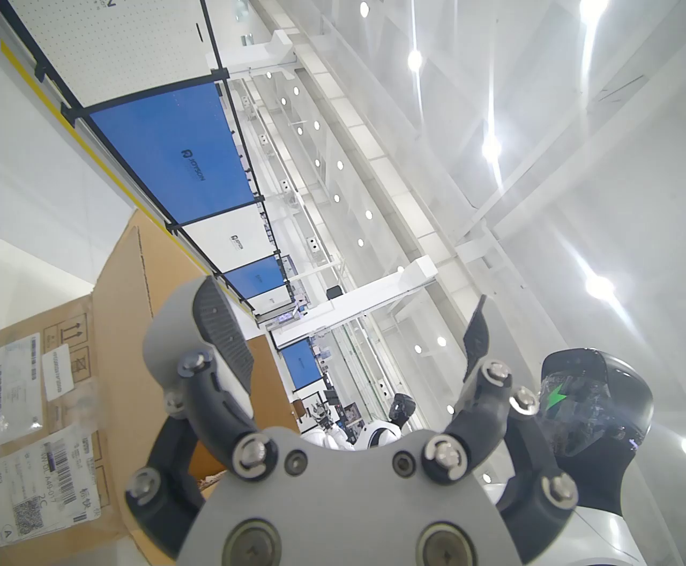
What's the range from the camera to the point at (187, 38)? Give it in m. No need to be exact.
About 1.6 metres.
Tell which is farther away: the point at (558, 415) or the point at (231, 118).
The point at (231, 118).
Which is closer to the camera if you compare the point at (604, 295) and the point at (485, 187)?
The point at (604, 295).
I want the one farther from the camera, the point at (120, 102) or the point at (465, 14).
The point at (465, 14).
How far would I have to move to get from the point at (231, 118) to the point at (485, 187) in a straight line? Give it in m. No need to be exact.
About 4.6 metres.
